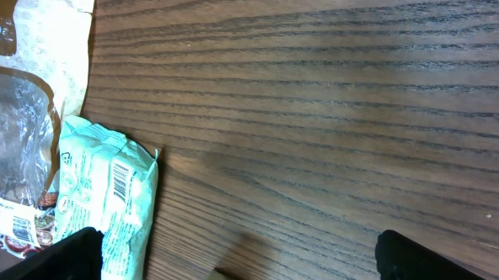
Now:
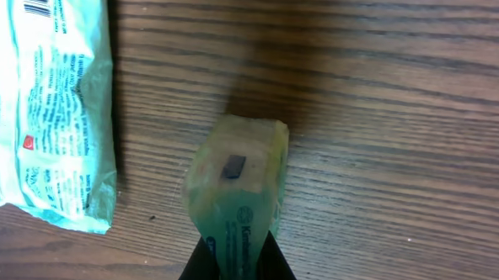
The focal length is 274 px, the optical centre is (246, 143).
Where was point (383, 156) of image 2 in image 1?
out of view
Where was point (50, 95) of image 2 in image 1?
[114, 239]
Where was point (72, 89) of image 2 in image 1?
[126, 241]
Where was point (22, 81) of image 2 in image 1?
[102, 225]
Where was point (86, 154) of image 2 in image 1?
[125, 275]
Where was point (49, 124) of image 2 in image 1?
[109, 255]
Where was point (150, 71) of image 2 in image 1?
[173, 228]
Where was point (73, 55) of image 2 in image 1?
[131, 224]
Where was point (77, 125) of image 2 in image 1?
[124, 259]
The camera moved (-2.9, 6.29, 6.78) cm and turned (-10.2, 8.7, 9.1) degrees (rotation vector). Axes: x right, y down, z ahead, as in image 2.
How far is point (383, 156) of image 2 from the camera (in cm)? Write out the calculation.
Same point in image 1: out of view, so can't triangulate
Depth ≈ 10.9 cm
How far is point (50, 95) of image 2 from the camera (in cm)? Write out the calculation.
Same point in image 1: (114, 239)
Lens distortion: small
With the camera's turn undone = (114, 239) rotated by (10.2, -8.7, -9.1) degrees = (82, 216)
Parallax in y = 216 − 95 = 121 px
Pixels from centre = 216 − 143 = 73 px
Depth = (focal length × move down − pixels from centre × move ahead) ÷ parallax = (274 × 6.29 − 73 × 6.78) ÷ 121 = (1723.46 − 494.94) ÷ 121 = 1228.52 ÷ 121 = 10.2 cm
